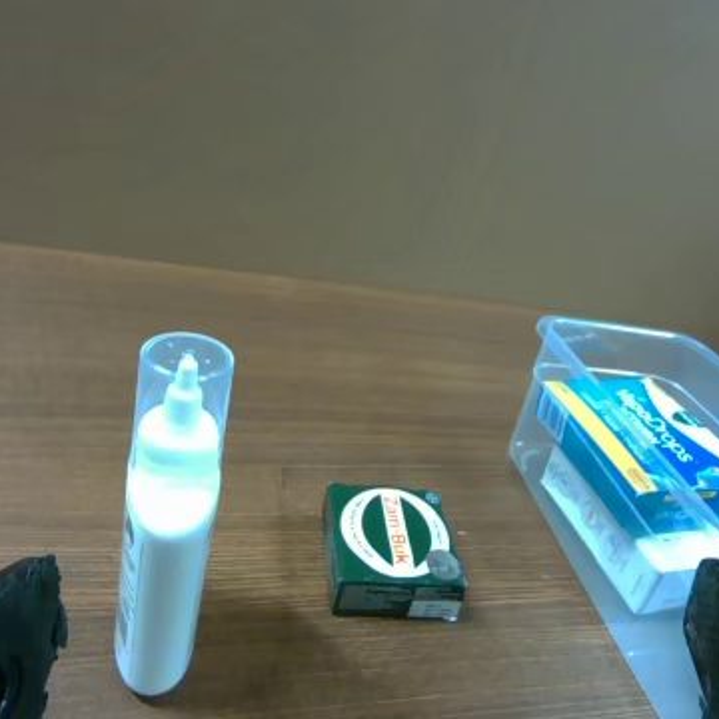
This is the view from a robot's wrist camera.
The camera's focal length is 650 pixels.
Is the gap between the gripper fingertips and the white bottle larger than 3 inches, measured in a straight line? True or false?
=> True
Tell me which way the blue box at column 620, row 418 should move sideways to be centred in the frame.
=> left
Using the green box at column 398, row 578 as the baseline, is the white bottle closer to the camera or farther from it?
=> closer
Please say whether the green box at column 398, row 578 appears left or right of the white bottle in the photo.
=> right
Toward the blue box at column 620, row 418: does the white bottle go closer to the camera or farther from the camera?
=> farther
